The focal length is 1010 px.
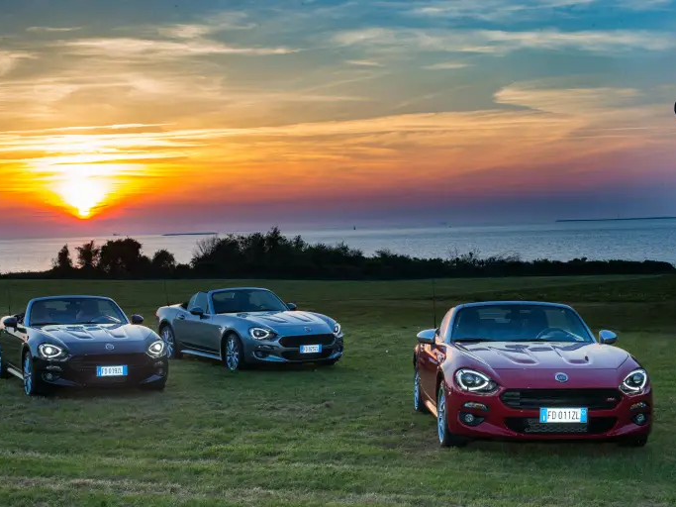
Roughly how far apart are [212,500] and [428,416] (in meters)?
4.78

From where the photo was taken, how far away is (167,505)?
7.64 m

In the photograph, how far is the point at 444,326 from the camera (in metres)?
11.5

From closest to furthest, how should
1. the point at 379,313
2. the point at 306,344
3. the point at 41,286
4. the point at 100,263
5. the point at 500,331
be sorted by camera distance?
the point at 500,331, the point at 306,344, the point at 379,313, the point at 41,286, the point at 100,263

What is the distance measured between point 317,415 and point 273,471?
340 cm

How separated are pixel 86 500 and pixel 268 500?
4.64 feet

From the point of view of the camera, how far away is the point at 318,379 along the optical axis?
16.1 m

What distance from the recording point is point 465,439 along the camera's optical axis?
993 centimetres

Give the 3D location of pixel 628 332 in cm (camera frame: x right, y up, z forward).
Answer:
(721, -195, 2512)

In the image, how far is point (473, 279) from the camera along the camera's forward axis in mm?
50023

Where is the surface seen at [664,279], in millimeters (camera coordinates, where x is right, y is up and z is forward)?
(13794, -1108, 42829)

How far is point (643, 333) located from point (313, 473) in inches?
698

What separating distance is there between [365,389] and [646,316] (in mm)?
15889

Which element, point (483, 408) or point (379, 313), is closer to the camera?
point (483, 408)

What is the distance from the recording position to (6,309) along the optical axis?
118 ft

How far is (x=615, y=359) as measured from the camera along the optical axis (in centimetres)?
1014

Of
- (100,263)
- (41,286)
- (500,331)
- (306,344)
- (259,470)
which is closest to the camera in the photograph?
(259,470)

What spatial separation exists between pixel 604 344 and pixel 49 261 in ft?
181

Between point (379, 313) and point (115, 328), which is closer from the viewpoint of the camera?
point (115, 328)

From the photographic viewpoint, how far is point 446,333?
1120 cm

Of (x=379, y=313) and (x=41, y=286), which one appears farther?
(x=41, y=286)

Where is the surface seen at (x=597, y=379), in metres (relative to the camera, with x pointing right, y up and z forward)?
(2.46, -1.20, 9.61)

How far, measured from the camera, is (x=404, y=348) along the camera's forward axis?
21.0 metres
